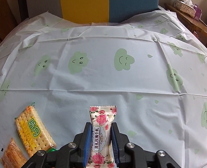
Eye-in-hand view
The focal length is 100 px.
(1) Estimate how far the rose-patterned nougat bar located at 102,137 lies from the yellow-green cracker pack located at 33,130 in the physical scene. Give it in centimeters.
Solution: Approximately 11.5 cm
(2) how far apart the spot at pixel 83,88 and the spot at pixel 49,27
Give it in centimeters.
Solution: Approximately 53.2 cm
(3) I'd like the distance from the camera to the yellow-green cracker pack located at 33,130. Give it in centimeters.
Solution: Approximately 12.5 cm
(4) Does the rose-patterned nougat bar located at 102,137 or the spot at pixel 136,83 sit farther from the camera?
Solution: The spot at pixel 136,83
